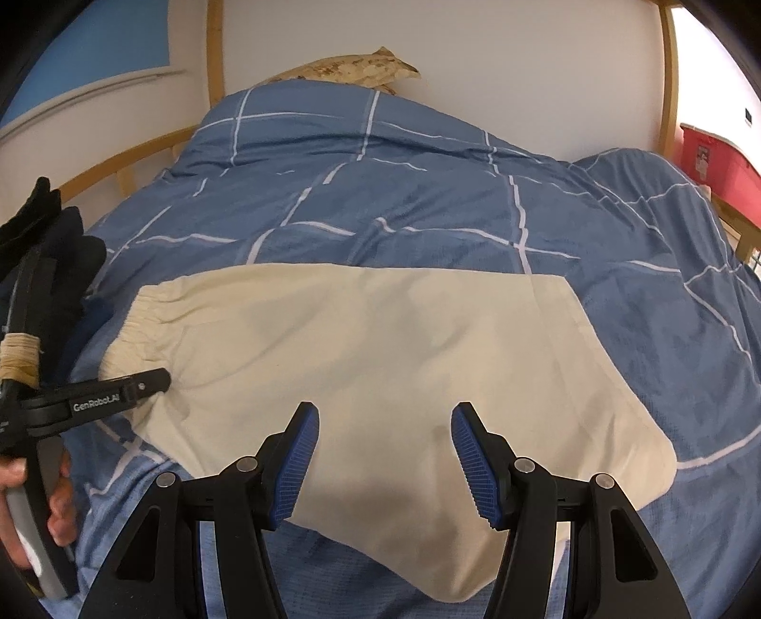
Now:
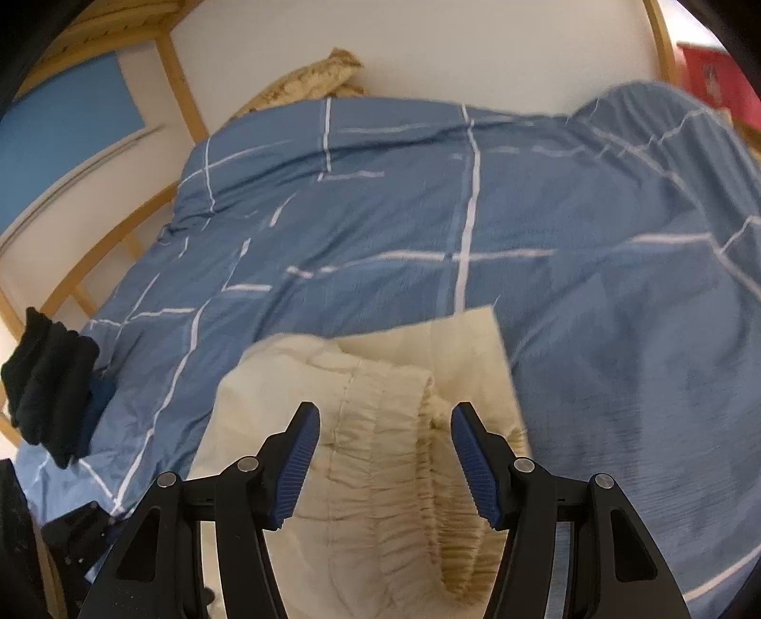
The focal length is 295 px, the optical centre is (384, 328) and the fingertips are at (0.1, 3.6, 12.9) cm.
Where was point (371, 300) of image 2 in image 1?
[461, 260]
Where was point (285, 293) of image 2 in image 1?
[372, 238]
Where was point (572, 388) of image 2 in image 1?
[617, 334]
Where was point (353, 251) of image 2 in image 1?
[434, 220]
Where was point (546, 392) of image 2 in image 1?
[603, 334]
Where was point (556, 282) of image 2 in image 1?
[587, 276]
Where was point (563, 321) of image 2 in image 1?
[599, 298]
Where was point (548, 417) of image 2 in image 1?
[609, 346]
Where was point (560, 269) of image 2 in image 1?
[588, 269]
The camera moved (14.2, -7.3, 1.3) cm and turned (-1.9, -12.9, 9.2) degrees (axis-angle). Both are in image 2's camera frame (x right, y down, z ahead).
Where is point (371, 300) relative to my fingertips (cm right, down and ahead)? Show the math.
In image 1: (461, 260)
Lens distortion: small
With the camera's turn undone = (461, 260) rotated by (1.9, 12.9, -9.2) degrees = (524, 225)
Parallax in x = 524 - 371 = 153 px
Pixels from centre = 524 - 384 = 140 px
Depth = (focal length * move right - pixels from centre * move ahead) / parallax = (295 * 14.2 - 140 * 1.3) / 153 = (4189 - 182) / 153 = 4007 / 153 = 26.2 cm
Right of the camera = (x - centre x) * depth / focal length = (371 - 384) * 26.2 / 295 = -1.2 cm
Down from the camera = (y - centre y) * depth / focal length = (300 - 328) * 26.2 / 295 = -2.5 cm
Offset = (right, down, depth) - fingertips = (-1.2, -2.5, 26.2) - (0.1, 3.6, 12.9) = (-1.3, -6.1, 13.3) cm
Would the fingertips close on that exact spot? no
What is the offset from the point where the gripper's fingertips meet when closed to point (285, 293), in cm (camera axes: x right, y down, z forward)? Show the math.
In image 1: (372, 238)
Lens distortion: small
With the camera's turn undone = (372, 238) rotated by (1.9, 12.9, -9.2) degrees = (423, 224)
Parallax in x = 423 - 285 = 138 px
Pixels from centre = 423 - 384 = 39 px
Depth = (focal length * move right - pixels from centre * move ahead) / parallax = (295 * 14.2 - 39 * 1.3) / 138 = (4189 - 50.7) / 138 = 4138.3 / 138 = 30.0 cm
Right of the camera: about -10.5 cm
Down from the camera: about -3.7 cm
Offset = (right, down, depth) - fingertips = (-10.5, -3.7, 30.0) - (0.1, 3.6, 12.9) = (-10.6, -7.3, 17.1) cm
Would the fingertips close on that exact spot? no
